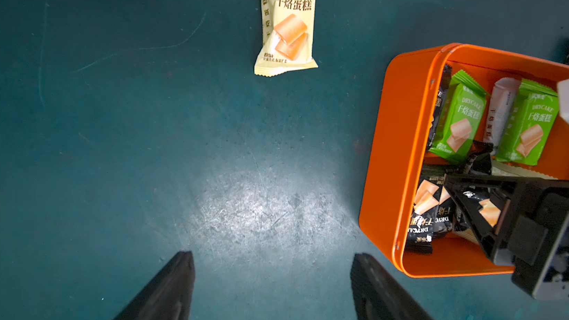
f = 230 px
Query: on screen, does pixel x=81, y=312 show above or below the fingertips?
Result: Below.
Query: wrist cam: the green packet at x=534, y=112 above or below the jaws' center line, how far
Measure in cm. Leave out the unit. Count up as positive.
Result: 0.6
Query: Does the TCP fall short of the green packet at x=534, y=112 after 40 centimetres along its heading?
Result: Nope.
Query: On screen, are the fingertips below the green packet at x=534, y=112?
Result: Yep.
